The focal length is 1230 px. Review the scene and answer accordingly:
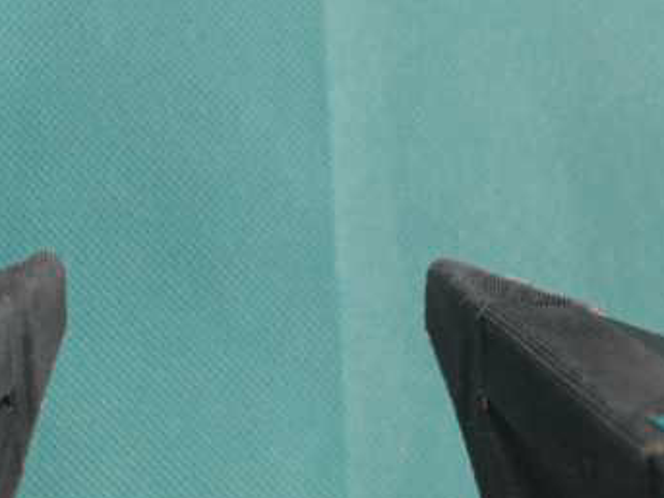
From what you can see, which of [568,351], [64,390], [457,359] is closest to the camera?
[568,351]

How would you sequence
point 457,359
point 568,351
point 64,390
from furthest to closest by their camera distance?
point 64,390, point 457,359, point 568,351

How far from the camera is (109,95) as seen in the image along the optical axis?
237 mm

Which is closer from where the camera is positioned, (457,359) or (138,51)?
(457,359)

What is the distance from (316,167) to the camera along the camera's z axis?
9.55 inches

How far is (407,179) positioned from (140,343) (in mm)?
62

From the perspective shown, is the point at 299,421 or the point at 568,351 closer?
the point at 568,351

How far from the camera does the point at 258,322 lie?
239 mm

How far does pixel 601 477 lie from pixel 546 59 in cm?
15.7

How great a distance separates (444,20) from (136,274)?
0.261 feet

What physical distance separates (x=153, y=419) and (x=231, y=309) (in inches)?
1.02

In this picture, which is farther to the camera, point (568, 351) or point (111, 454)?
point (111, 454)

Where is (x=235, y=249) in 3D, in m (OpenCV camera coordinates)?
(-0.019, 0.000, 0.239)

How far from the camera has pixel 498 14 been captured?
250 mm

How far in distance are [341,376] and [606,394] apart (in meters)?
0.13

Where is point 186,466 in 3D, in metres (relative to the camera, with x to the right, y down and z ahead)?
(-0.028, 0.041, 0.234)

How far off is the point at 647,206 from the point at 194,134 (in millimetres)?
92

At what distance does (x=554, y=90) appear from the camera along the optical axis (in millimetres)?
251

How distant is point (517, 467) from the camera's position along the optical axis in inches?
5.45

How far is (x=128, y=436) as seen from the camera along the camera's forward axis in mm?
233

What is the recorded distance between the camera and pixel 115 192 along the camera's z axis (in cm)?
23.6

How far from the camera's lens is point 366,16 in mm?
246

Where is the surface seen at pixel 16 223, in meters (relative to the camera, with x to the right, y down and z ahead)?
(-0.060, -0.005, 0.232)
